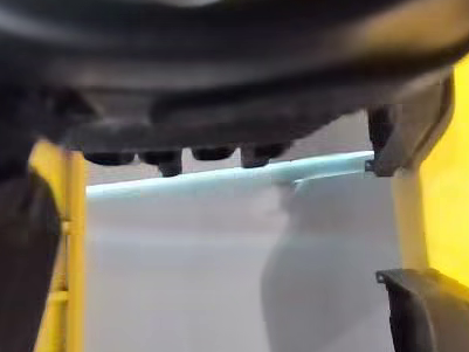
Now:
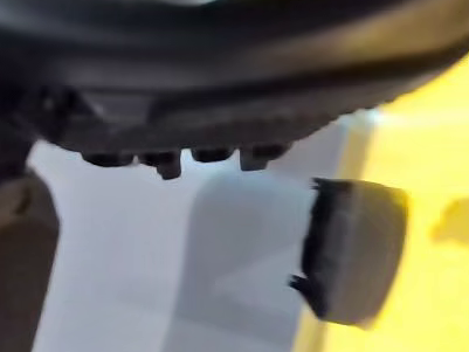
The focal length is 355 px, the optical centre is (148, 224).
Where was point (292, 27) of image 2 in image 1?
on the gripper
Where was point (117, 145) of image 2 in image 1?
on the gripper
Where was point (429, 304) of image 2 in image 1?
out of view
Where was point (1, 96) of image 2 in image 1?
on the gripper
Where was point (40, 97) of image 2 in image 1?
on the gripper
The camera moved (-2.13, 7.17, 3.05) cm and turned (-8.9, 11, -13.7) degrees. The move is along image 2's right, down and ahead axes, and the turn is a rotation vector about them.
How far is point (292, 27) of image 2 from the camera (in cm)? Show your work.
Same point in image 1: it moves with the camera, so can't triangulate
Depth ≈ 4.4 cm
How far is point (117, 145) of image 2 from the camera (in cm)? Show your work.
Same point in image 1: it moves with the camera, so can't triangulate
Depth ≈ 6.9 cm
